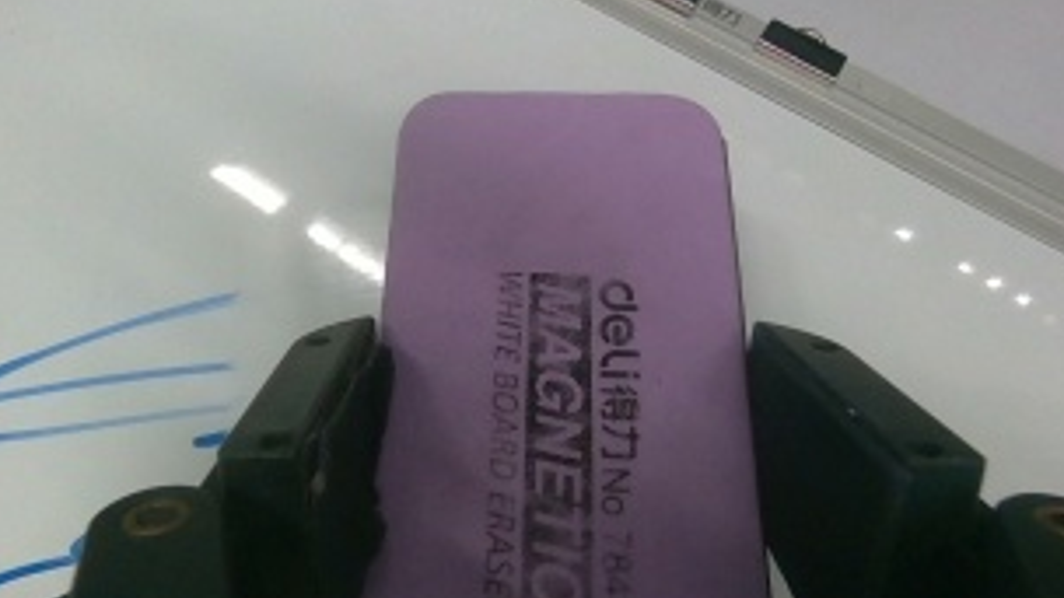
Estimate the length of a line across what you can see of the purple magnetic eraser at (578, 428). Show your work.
Physical size ≈ 4.0 cm
Endpoints: (390, 428), (747, 428)
Size in pixels = 747 − 390 = 357 px
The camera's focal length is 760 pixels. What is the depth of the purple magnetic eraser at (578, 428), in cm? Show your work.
Distance = focal length × physical size / size in pixels = 760 × 4.0 / 357 = 8.5 cm
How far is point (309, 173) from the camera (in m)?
0.144
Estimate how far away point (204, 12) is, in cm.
15.7
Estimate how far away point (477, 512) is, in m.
0.083
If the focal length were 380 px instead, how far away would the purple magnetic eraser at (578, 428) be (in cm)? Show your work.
Distance = focal length × physical size / size in pixels = 380 × 4.0 / 357 = 4.3 cm
